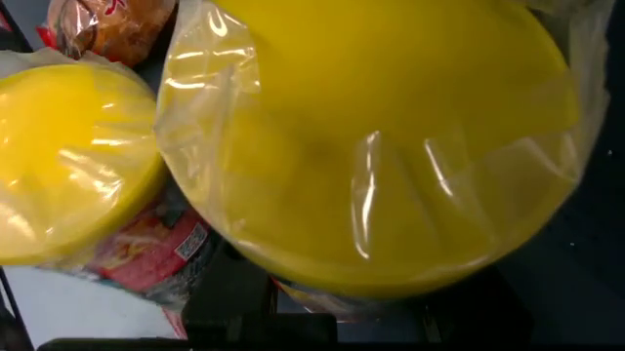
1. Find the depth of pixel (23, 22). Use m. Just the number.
0.437
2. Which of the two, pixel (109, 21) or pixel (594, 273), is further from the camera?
pixel (109, 21)
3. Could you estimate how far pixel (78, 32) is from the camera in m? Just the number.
0.339
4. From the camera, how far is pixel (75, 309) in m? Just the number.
0.420
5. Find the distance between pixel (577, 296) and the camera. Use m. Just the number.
0.281
